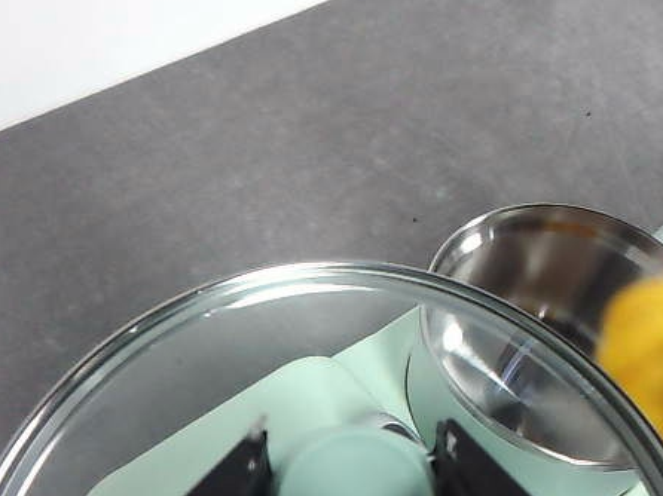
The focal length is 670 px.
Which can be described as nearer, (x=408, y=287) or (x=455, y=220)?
(x=408, y=287)

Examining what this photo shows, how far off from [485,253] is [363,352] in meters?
0.108

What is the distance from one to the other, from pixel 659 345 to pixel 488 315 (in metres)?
0.076

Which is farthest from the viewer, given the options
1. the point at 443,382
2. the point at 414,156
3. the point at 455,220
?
the point at 414,156

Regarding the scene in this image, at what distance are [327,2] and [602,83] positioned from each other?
30.2 centimetres

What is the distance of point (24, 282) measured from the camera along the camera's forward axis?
51.3 cm

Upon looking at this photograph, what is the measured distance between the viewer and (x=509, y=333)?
17.0 cm

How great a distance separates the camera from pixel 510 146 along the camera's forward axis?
0.625 m

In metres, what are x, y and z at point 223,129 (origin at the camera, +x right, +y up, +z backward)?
(-0.097, 0.107, -0.623)

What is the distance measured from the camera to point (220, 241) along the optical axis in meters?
0.544

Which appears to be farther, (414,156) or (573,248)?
(414,156)

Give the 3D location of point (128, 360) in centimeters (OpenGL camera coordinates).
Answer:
(-4.8, -2.7, -16.0)

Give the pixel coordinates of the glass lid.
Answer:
(165, 421)

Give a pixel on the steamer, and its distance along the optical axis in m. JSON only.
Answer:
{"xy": [535, 331], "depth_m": 0.170}

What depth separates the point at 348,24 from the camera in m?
0.727

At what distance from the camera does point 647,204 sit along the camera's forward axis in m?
0.587

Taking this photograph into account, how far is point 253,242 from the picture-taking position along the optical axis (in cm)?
54.4

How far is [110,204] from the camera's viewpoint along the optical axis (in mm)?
564

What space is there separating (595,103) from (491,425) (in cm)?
46.3
